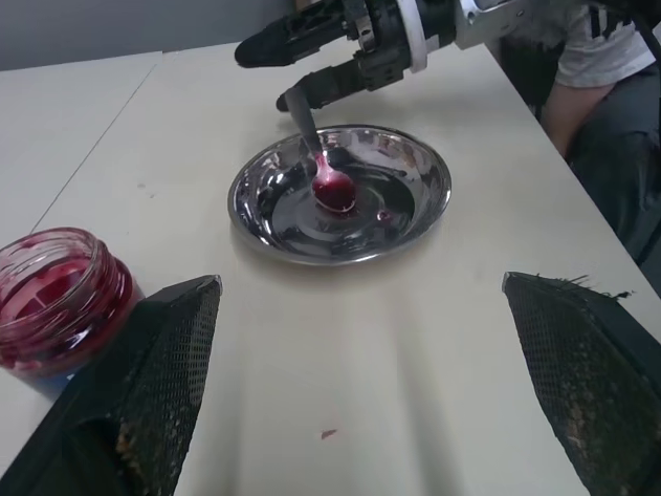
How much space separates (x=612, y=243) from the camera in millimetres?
256

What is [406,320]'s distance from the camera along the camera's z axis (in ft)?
0.742

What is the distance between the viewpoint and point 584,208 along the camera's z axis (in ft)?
0.919

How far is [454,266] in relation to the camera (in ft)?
0.817

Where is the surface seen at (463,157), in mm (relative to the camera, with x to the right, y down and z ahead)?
(107, -73, 333)

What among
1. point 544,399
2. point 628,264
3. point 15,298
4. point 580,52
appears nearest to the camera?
point 544,399

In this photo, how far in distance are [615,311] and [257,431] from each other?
0.164 metres

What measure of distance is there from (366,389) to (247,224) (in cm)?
12.4

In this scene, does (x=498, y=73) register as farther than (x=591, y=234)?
Yes

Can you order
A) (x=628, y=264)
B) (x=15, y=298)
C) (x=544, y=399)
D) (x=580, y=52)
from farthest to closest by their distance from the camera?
(x=580, y=52) → (x=628, y=264) → (x=15, y=298) → (x=544, y=399)

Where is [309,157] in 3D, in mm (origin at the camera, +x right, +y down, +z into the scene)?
(-16, -67, 309)

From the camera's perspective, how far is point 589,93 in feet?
2.717

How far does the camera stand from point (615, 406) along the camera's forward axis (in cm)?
6.5

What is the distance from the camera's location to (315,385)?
0.205 meters

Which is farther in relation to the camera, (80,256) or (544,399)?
(80,256)

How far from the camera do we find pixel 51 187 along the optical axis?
1.225ft

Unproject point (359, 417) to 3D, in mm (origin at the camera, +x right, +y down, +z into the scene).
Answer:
(14, 79, 191)

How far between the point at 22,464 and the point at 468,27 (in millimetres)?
306

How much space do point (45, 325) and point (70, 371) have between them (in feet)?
0.082

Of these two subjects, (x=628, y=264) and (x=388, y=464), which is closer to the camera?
(x=388, y=464)

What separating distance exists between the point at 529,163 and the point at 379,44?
14.8cm

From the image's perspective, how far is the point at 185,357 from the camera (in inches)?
3.10

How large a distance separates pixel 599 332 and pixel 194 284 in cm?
7.8
